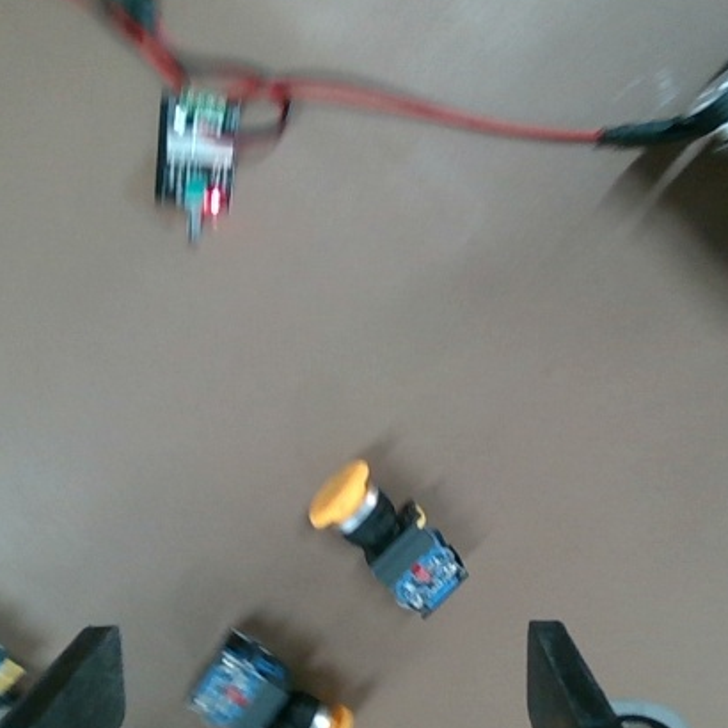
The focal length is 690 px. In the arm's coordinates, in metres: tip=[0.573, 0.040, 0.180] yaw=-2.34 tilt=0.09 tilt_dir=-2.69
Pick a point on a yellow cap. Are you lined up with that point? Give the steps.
Yellow cap: pixel (338, 503)
Spot straight below the gripper: (323, 456)
Gap right in the image ≈ 0.005 m
Gap up in the image ≈ -0.016 m
Image right, in the arm's axes = (cos(yaw), sin(yaw)) = (cos(-2.34), sin(-2.34)) = (-0.696, -0.718)
Image up, in the arm's axes = (-sin(yaw), cos(yaw)) = (0.718, -0.696)
Move = gap right × image right + gap up × image up = 0.005 × (-0.696, -0.718) + (-0.016) × (0.718, -0.696) = (-0.015, 0.008) m
New position = tip + move = (0.573, 0.040) + (-0.015, 0.008) = (0.558, 0.048) m
Length of the move = √((-0.015)² + 0.008²) = 0.017 m
Lined up (within 0.02 m)? 0.017 < 0.02, so yes
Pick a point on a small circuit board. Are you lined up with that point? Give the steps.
Small circuit board: pixel (199, 121)
Spot straight below the gripper: (323, 456)
Gap right in the image ≈ -0.053 m
Gap up in the image ≈ 0.164 m
Image right, in the arm's axes = (cos(yaw), sin(yaw)) = (cos(-2.34), sin(-2.34)) = (-0.696, -0.718)
Image up, in the arm's axes = (-sin(yaw), cos(yaw)) = (0.718, -0.696)
Move = gap right × image right + gap up × image up = -0.053 × (-0.696, -0.718) + 0.164 × (0.718, -0.696) = (0.155, -0.076) m
New position = tip + move = (0.573, 0.040) + (0.155, -0.076) = (0.728, -0.036) m
Length of the move = √(0.155² + (-0.076)²) = 0.173 m
Lined up (within 0.02 m)? 0.173 ≥ 0.02, so no
